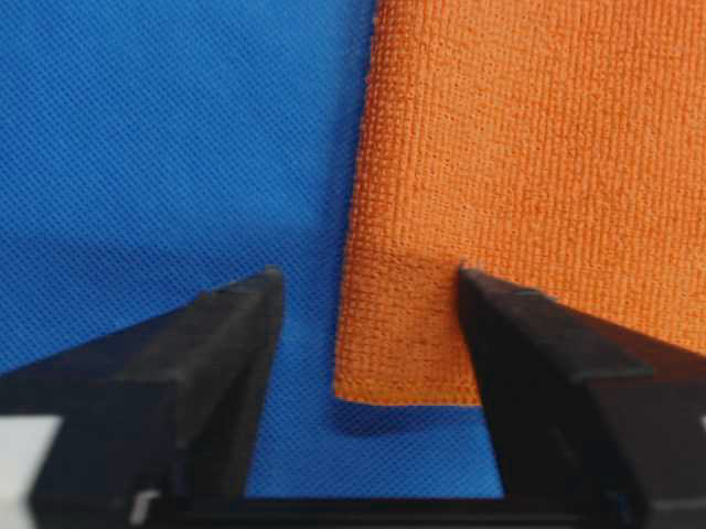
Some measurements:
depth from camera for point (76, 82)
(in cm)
~15.9 cm
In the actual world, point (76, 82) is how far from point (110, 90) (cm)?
~0.8 cm
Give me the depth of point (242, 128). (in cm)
~16.3 cm
